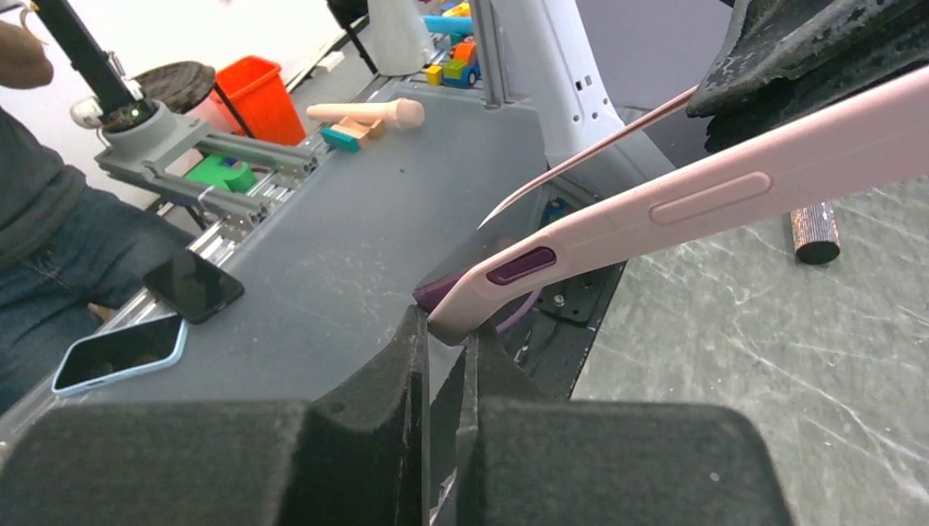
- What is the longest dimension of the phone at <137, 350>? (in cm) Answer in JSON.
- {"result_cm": 16.0}
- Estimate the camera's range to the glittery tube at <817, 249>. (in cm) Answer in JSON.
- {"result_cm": 47.9}
